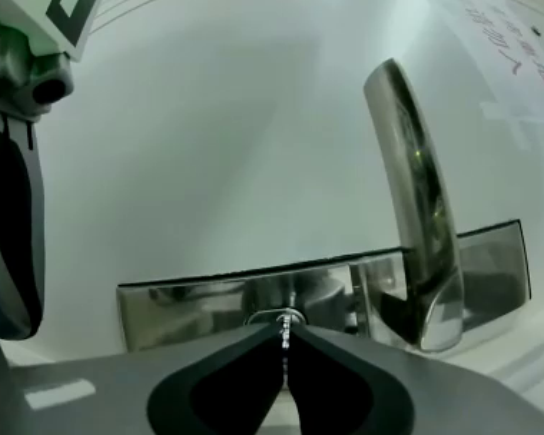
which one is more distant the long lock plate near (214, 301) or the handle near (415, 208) long lock plate
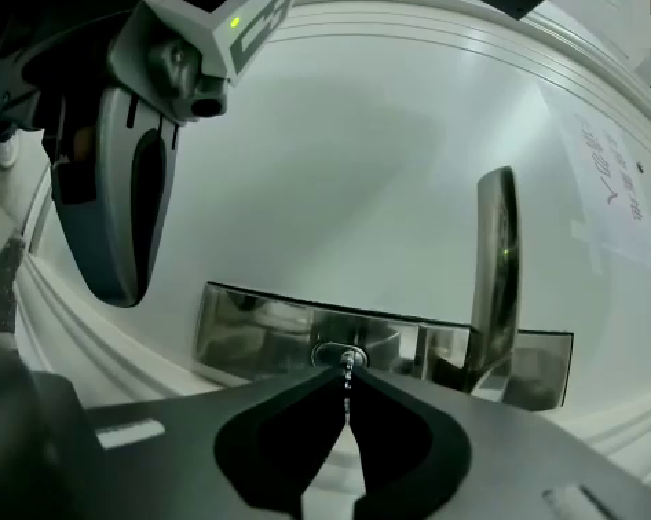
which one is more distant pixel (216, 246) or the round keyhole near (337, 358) pixel (216, 246)
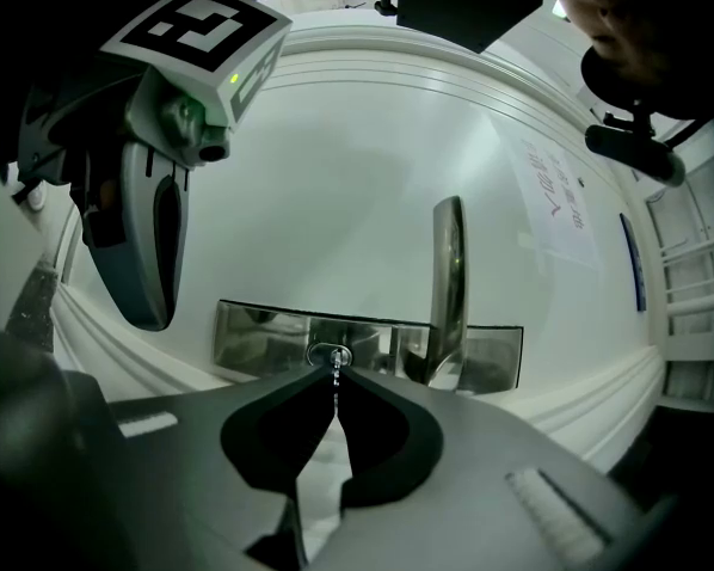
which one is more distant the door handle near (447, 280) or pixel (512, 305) pixel (512, 305)
